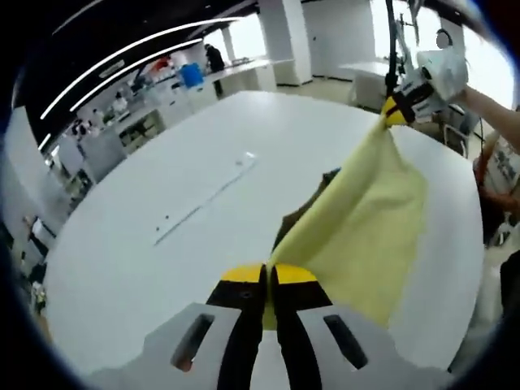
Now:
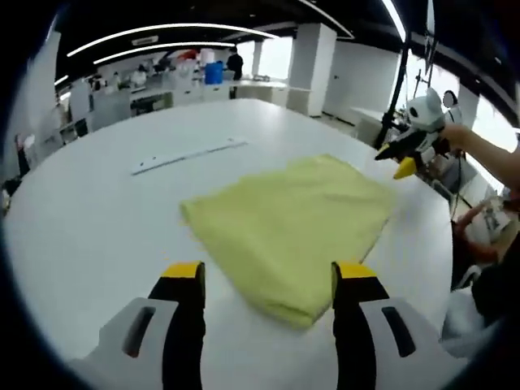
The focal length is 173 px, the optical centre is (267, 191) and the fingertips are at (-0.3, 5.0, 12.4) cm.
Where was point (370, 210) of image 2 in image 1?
[411, 210]
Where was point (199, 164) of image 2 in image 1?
[219, 209]
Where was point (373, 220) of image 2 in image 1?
[416, 221]
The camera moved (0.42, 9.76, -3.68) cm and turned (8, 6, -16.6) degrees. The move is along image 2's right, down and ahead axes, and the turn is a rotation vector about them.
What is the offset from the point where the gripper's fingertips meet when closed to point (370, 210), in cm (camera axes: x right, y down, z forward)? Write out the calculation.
Match in image 1: (411, 210)
Lens distortion: too large to triangulate
Depth ≈ 27.1 cm
Right of the camera ≈ 18.6 cm
Down from the camera ≈ 3.4 cm
Offset = (right, down, depth) − fingertips = (18.6, 3.4, 27.1) − (-0.3, 5.0, 12.4) = (18.9, -1.6, 14.7) cm
If I closed now, would that point be between the fingertips? no
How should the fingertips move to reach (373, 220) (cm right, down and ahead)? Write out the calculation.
Match in image 1: (416, 221)
Lens distortion: too large to triangulate
Depth ≈ 25.1 cm
Right of the camera ≈ 18.0 cm
Down from the camera ≈ 5.0 cm
Offset = (right, down, depth) − fingertips = (18.0, 5.0, 25.1) − (-0.3, 5.0, 12.4) = (18.3, 0.0, 12.7) cm
If I closed now, would that point be between the fingertips? no
